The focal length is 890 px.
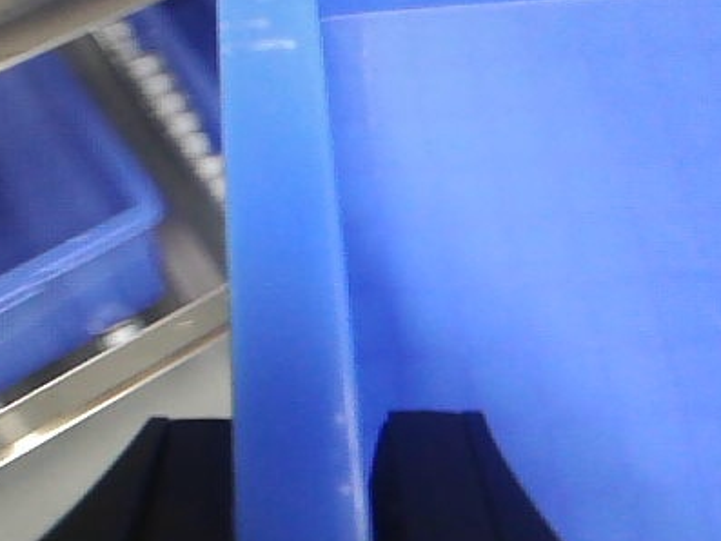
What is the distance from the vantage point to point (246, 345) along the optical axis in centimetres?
10.7

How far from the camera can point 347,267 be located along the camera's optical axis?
1.014ft

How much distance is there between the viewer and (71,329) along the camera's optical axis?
2.699ft

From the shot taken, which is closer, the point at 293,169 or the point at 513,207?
the point at 293,169

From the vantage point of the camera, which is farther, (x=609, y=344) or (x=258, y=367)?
(x=609, y=344)

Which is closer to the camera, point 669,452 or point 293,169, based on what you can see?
point 293,169

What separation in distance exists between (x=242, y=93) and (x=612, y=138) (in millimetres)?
226

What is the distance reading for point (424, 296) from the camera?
0.298 meters

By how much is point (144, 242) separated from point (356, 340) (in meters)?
0.493

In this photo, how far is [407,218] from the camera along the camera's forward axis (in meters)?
0.306

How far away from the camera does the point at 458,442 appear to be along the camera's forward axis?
0.335 feet

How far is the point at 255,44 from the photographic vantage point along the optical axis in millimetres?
107

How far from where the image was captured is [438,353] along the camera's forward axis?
0.286 m

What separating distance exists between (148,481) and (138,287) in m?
0.768

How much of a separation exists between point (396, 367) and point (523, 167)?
0.256 feet

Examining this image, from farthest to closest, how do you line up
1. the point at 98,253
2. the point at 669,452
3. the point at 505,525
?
the point at 98,253, the point at 669,452, the point at 505,525

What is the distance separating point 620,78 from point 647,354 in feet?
0.314

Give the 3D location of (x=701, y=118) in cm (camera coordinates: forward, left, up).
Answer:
(31.3, -11.6, 5.2)

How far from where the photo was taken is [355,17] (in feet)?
0.987

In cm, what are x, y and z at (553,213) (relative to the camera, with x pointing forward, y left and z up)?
(29.6, -6.2, 1.9)

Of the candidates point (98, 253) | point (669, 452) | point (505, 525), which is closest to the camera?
point (505, 525)

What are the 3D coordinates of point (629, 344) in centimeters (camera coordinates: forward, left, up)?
(28.3, -8.2, -2.2)
